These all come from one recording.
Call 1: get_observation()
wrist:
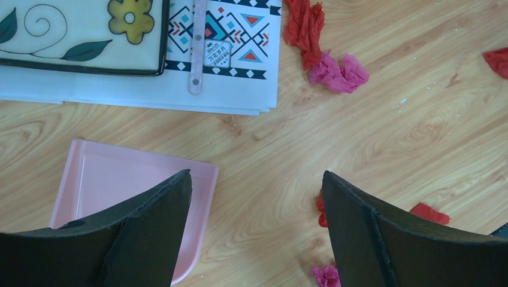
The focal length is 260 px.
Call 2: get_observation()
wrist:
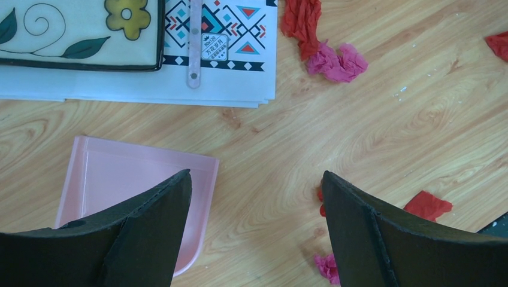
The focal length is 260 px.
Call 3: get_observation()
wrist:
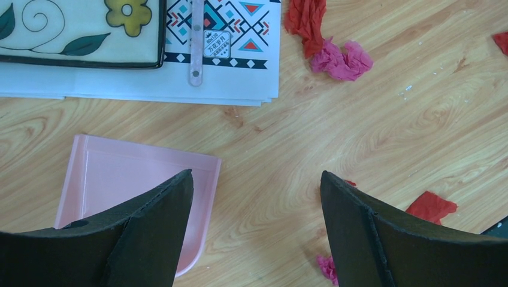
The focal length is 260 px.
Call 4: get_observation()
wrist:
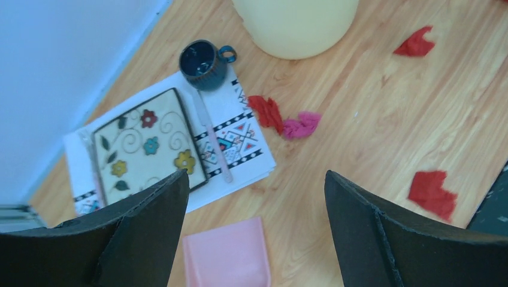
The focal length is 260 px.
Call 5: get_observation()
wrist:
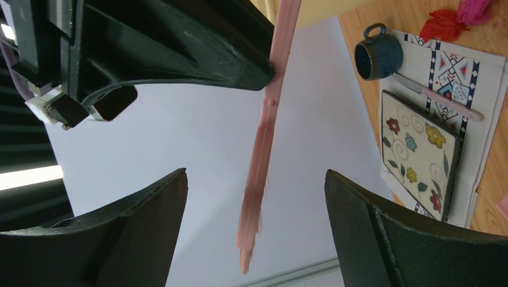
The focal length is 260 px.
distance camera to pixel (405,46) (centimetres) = 46.4
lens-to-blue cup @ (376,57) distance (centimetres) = 47.3
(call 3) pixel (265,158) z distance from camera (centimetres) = 28.6
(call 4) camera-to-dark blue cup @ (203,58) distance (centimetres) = 49.4
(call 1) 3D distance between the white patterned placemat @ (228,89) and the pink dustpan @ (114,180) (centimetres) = 15.0
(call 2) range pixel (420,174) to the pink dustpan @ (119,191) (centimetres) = 34.7
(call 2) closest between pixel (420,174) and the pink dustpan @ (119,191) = pink dustpan @ (119,191)
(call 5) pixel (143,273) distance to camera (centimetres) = 9.2
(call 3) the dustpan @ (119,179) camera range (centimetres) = 26.7
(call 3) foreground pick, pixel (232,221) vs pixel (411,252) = pixel (411,252)
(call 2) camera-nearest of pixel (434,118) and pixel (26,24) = pixel (26,24)
